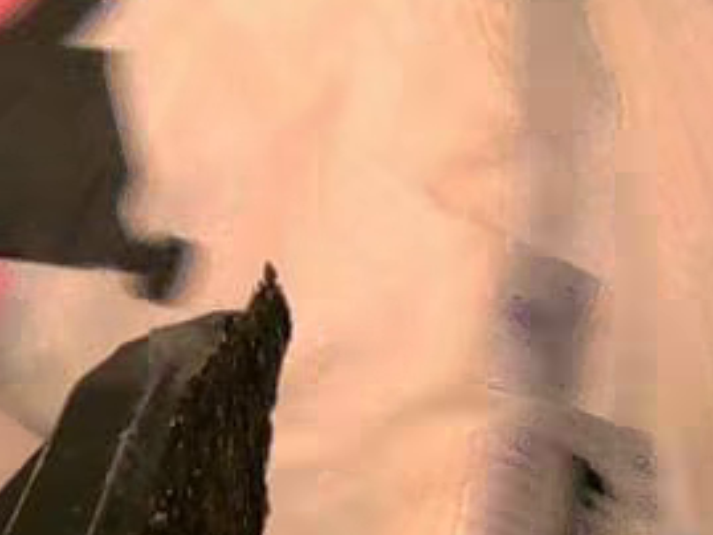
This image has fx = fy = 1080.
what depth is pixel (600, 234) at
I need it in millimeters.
About 292 millimeters.
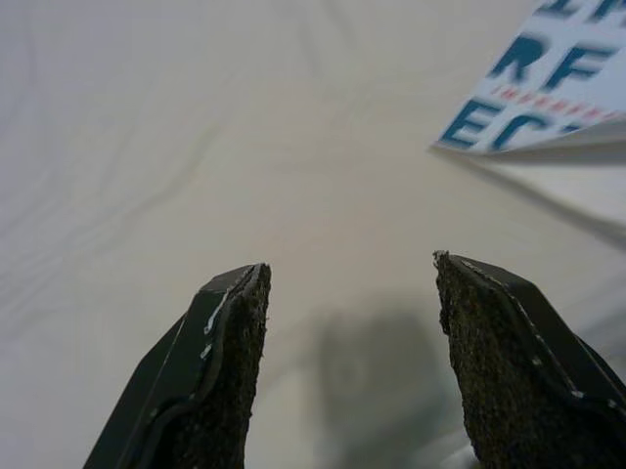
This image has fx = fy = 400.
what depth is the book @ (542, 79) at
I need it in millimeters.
About 269 millimeters.
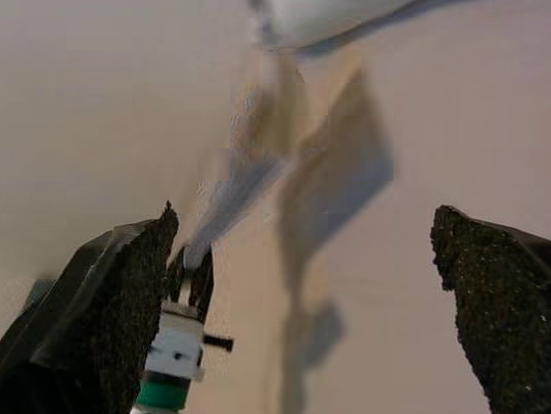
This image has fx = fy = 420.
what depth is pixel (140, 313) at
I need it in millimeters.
About 80 millimeters.
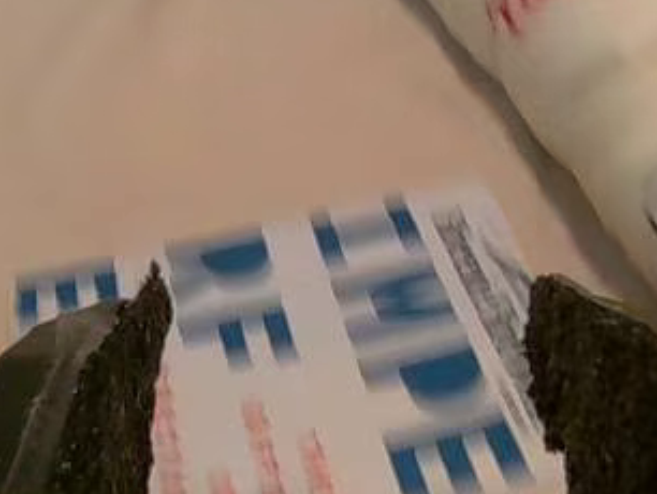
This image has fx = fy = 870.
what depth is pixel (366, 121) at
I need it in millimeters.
About 396 millimeters.
